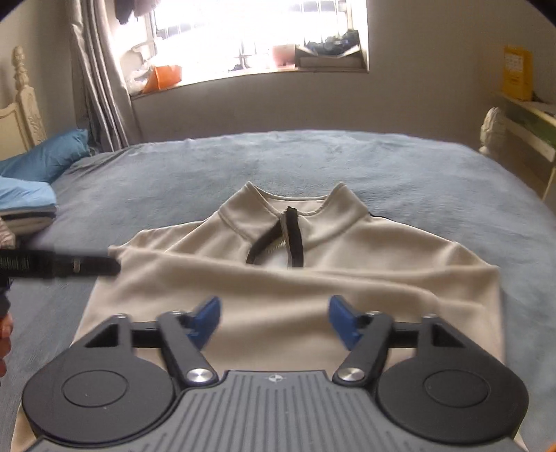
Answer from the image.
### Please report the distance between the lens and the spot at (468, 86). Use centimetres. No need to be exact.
That's 83 cm.

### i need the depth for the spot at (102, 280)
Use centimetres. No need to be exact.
Maybe 26 cm.

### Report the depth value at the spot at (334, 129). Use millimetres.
Estimated at 1182 mm.

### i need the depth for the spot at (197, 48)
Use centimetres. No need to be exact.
Maybe 157 cm.

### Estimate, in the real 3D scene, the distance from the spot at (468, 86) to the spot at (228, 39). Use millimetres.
approx 1655 mm

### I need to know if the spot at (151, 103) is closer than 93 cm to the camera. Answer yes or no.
no

